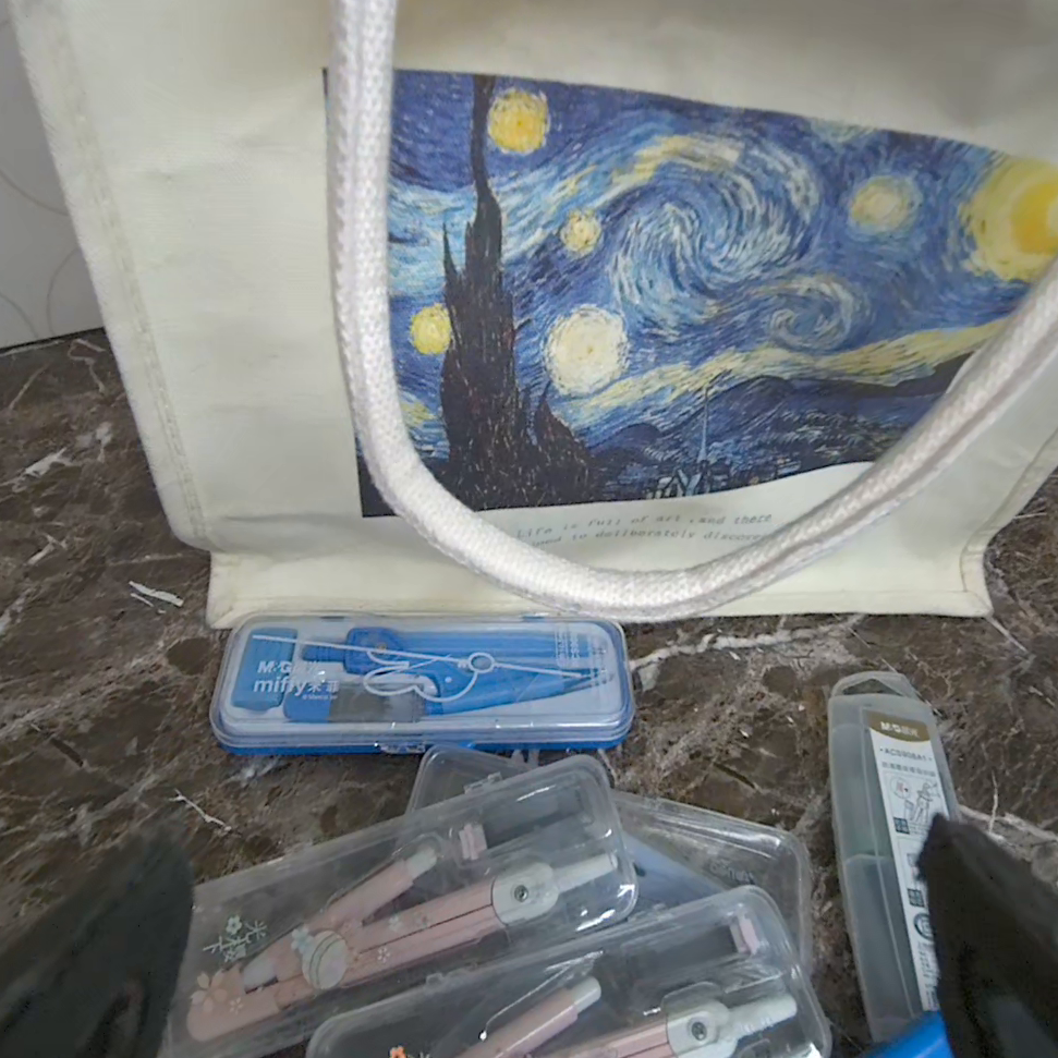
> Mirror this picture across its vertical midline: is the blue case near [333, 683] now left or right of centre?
Right
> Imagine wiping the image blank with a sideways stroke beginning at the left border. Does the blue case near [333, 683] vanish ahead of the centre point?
Yes
